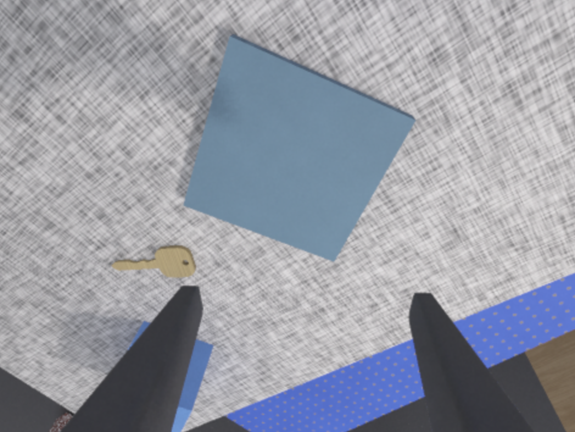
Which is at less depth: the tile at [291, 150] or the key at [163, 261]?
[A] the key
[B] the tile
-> [B] the tile
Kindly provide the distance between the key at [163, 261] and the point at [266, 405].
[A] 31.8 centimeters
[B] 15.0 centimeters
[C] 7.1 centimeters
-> [B] 15.0 centimeters
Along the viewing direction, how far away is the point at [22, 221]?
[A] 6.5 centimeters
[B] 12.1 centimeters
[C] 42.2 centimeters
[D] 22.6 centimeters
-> [D] 22.6 centimeters
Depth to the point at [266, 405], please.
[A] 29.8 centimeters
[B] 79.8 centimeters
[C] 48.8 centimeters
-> [A] 29.8 centimeters
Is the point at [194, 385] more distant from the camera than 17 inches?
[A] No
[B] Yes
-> [A] No
